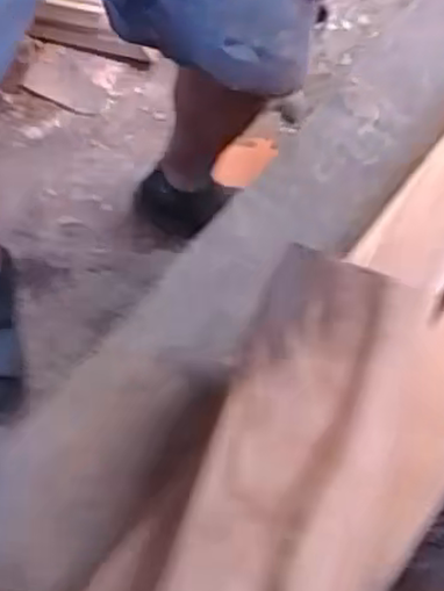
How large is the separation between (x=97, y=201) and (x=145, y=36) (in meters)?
0.46

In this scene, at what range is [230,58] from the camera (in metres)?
0.72

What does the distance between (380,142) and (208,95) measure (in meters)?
0.20

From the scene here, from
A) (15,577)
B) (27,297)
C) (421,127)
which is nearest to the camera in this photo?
(15,577)

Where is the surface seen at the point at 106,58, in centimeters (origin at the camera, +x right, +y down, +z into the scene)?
(-19.1, -39.1, 124.9)

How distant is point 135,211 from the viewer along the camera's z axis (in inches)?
45.74

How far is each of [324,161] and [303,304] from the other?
312 mm

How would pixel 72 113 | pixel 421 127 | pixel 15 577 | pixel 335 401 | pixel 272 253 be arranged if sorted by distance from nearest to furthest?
pixel 335 401
pixel 15 577
pixel 272 253
pixel 421 127
pixel 72 113

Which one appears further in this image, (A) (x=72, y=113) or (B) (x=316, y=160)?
(A) (x=72, y=113)

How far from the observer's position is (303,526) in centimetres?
45.0

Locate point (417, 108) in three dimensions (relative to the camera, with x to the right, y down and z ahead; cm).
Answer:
(19.4, -19.0, 81.0)

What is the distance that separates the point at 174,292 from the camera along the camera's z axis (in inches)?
28.21

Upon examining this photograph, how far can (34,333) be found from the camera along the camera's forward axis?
107.8 cm

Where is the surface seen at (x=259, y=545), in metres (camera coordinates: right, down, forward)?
(0.020, 0.140, 0.443)

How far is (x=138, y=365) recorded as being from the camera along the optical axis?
68.5 centimetres

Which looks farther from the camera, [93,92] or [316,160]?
[93,92]

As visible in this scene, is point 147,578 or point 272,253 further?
point 272,253

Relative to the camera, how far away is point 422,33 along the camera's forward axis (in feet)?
2.83

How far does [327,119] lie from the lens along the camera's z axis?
80.0cm

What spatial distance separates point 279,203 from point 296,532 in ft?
1.23

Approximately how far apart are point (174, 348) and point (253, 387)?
216 mm

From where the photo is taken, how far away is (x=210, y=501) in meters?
0.45

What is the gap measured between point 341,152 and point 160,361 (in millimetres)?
286
